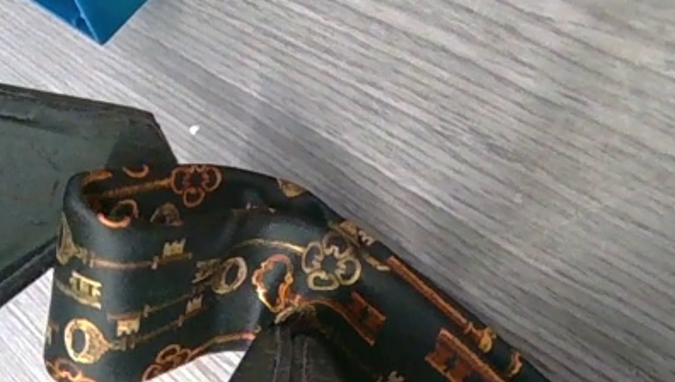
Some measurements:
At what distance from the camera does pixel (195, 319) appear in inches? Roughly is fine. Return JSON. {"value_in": 5}
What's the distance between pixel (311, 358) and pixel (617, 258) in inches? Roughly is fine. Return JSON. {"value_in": 2}
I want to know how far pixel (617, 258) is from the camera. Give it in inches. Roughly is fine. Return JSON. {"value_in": 5}
